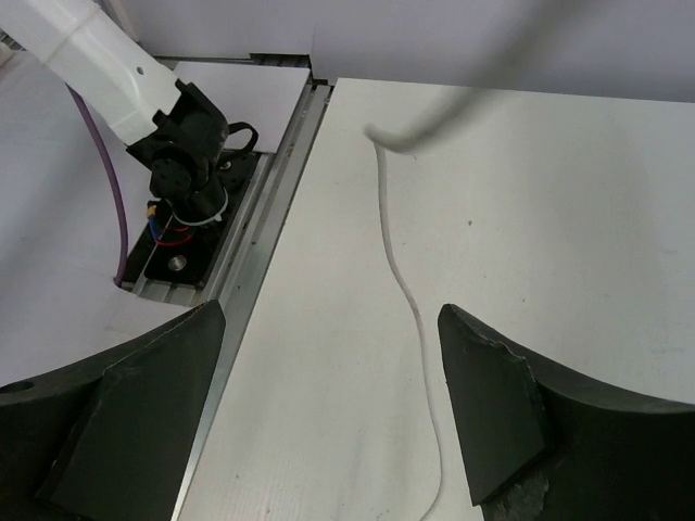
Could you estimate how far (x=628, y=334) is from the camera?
39.3 cm

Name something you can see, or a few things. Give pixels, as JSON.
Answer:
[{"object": "cable", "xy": [411, 299]}]

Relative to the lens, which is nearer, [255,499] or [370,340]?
[255,499]

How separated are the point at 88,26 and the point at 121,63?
0.101ft

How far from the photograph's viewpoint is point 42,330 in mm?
438

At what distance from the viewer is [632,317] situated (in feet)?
1.319

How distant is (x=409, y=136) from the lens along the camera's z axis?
22.09 inches

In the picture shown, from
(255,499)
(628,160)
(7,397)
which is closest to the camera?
(7,397)

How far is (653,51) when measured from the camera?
0.552m

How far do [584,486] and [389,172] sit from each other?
1.601ft

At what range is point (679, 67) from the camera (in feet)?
1.842

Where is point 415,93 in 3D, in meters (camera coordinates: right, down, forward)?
(0.097, -0.249, 0.609)

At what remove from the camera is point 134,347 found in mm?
99

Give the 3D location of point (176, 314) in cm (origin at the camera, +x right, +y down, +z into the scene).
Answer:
(-17.7, 4.9, 43.8)

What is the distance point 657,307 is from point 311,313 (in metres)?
0.337

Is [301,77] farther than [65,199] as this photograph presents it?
Yes

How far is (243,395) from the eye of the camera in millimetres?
387

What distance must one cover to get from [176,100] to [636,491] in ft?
1.381
